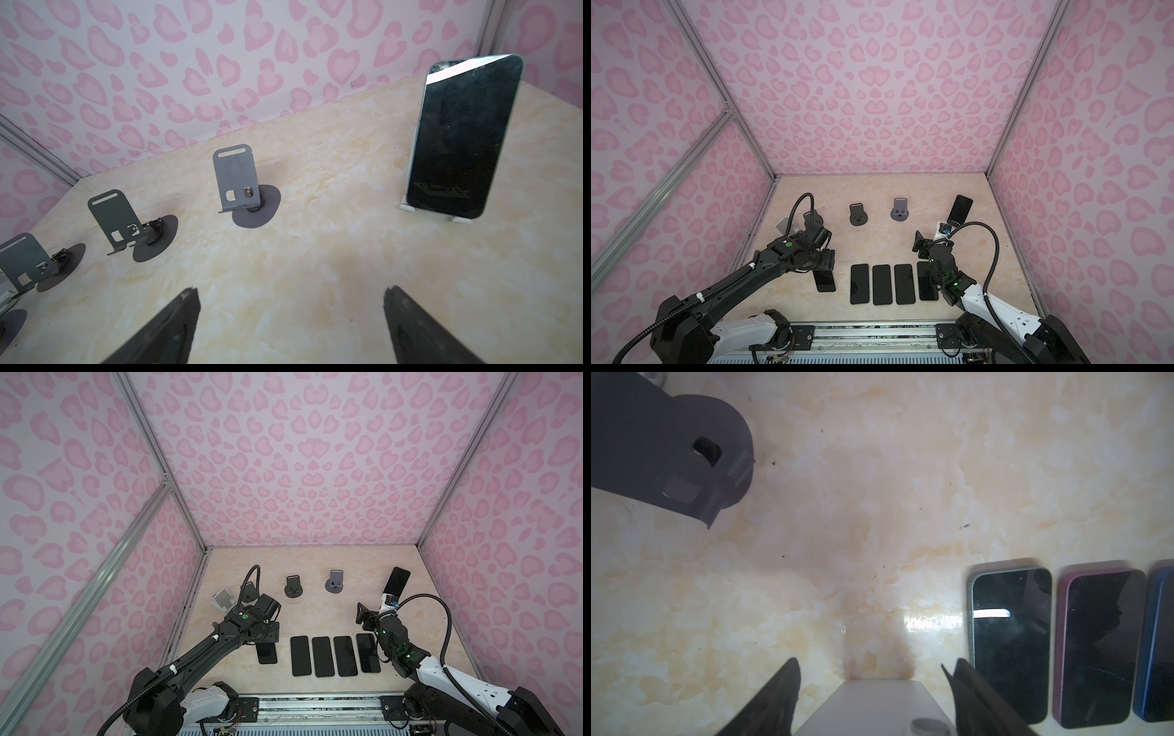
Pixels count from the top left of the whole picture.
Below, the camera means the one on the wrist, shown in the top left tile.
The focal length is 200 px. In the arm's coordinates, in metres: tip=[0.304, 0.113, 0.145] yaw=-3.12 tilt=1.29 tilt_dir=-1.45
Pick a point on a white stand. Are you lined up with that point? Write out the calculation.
White stand: pixel (406, 207)
Spot straight below the gripper: (335, 353)
Offset right in the image ~ 0.110 m
Offset up in the image ~ 0.123 m
Image right, in the arm's axes = (cos(yaw), sin(yaw)) = (cos(-3.12), sin(-3.12)) = (-1.000, -0.022)
Image up, in the arm's axes = (-sin(yaw), cos(yaw)) = (0.022, -1.000)
Move = offset right * image right + offset up * image up = 0.110 * (-1.000, -0.022) + 0.123 * (0.022, -1.000) = (-0.107, -0.125) m
Target = tip + move = (0.304, 0.113) + (-0.107, -0.125) = (0.197, -0.012) m
Length of the move = sqrt((-0.107)**2 + (-0.125)**2) = 0.165 m
Lined up (within 0.02 m)? 0.165 >= 0.02, so no
